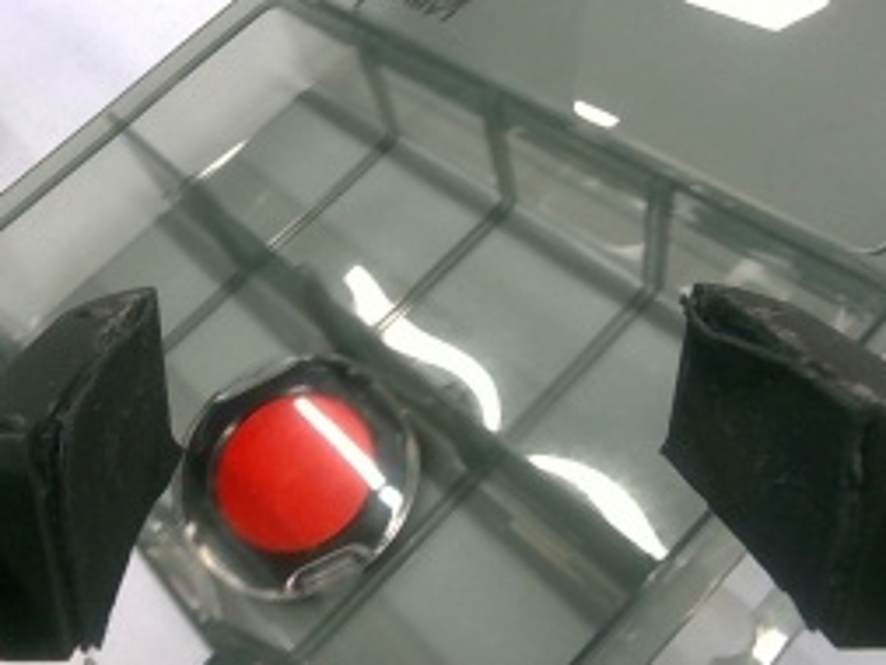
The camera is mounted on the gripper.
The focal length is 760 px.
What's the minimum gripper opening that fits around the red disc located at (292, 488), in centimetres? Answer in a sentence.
The red disc located at (292, 488) is approximately 3.9 cm in width.
